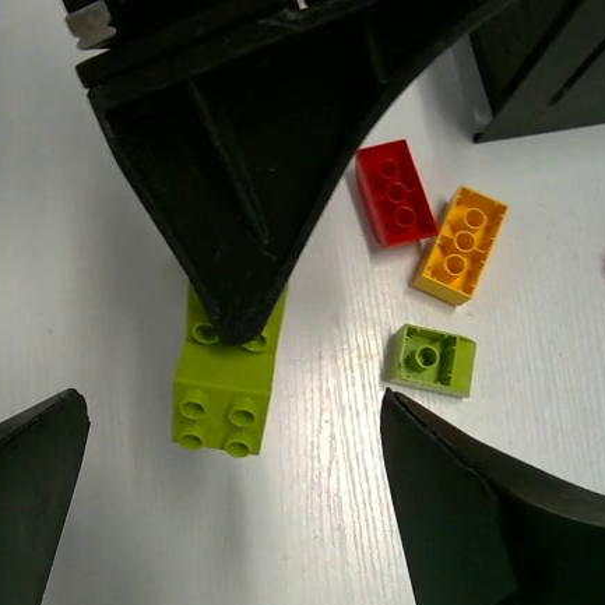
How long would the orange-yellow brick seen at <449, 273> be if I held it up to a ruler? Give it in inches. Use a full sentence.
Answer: The actual length of the orange-yellow brick seen at <449, 273> is close to 2.7 in.
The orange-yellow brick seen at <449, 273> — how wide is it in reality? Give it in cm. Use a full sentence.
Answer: The real width of the orange-yellow brick seen at <449, 273> is roughly 3.1 cm.
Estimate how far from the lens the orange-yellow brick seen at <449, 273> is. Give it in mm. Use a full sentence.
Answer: From where the picture was taken, the orange-yellow brick seen at <449, 273> is about 316 mm away.
